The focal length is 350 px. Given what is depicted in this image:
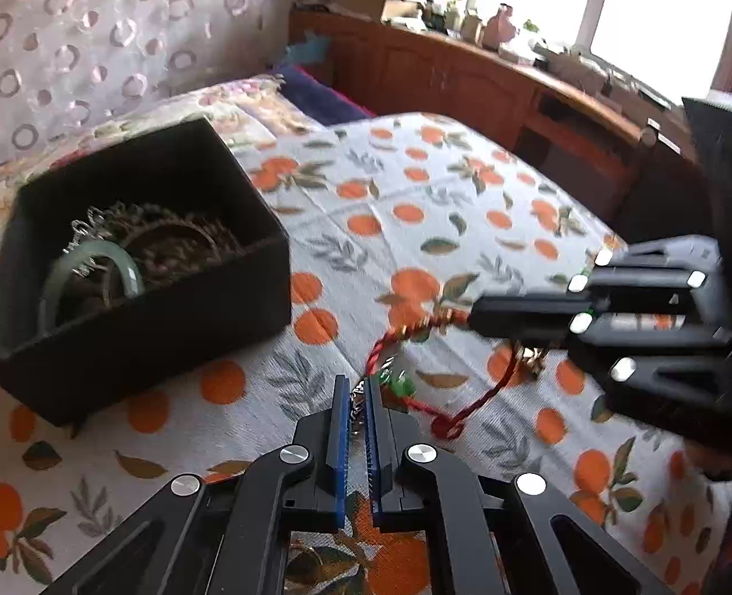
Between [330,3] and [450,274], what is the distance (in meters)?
1.951

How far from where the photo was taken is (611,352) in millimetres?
97

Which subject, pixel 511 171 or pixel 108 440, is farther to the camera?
pixel 511 171

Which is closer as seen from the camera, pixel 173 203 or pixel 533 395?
pixel 533 395

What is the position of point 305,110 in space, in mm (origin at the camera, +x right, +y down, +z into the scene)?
(-185, -581, 963)

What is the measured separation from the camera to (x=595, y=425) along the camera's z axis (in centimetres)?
14.7

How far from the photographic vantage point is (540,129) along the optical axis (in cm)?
100.6

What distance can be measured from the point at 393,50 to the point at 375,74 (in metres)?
0.170

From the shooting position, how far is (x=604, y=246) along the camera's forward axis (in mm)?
253

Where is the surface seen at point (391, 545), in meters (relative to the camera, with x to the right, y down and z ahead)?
(0.010, 0.092, 0.106)

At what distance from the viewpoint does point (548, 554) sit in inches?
1.71

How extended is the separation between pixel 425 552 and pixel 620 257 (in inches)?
6.13

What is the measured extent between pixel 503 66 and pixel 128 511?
4.509ft

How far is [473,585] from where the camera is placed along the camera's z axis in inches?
1.56

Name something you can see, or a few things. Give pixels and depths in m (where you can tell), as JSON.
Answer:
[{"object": "cluttered wooden cabinet", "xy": [471, 81], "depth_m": 1.094}, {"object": "green bead", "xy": [400, 384], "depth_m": 0.143}, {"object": "gold ring", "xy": [306, 560]}, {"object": "red cord bracelet", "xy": [417, 344]}, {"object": "black box", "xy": [141, 320], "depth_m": 0.098}, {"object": "jade bangle", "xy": [122, 260]}]

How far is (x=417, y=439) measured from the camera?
87 millimetres

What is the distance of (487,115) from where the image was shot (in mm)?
1126

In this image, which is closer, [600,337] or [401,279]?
[600,337]
